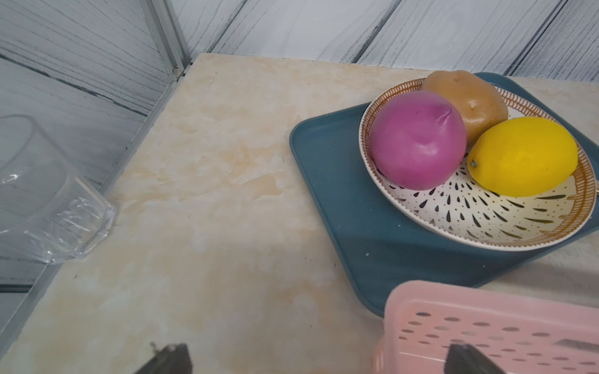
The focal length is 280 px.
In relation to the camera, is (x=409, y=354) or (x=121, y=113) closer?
(x=409, y=354)

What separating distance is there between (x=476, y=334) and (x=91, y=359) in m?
0.250

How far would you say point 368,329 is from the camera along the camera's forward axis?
20.0 centimetres

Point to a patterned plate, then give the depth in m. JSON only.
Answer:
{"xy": [482, 208], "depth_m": 0.246}

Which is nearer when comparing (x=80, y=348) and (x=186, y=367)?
(x=186, y=367)

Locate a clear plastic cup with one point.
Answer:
(12, 186)

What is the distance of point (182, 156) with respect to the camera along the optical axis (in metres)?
0.305

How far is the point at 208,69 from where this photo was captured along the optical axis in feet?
1.329

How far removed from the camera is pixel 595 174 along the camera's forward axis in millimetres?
277

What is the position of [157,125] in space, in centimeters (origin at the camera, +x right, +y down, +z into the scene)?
(-17.3, -7.0, 33.8)

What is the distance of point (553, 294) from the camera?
0.211 metres

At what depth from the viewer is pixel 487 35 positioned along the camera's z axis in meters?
0.376

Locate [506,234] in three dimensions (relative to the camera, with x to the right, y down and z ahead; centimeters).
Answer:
(16.9, 3.7, 22.1)

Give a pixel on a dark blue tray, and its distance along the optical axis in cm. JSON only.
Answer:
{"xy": [333, 174], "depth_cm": 28.1}

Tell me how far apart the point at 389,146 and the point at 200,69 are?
0.312 meters

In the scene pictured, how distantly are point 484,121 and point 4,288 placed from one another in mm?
450

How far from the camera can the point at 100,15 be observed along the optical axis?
327 mm

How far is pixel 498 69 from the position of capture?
1.325ft

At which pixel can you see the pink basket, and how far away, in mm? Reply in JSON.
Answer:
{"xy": [546, 318], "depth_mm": 128}

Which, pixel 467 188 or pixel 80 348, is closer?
pixel 80 348

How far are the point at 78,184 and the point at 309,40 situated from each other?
33.5 centimetres
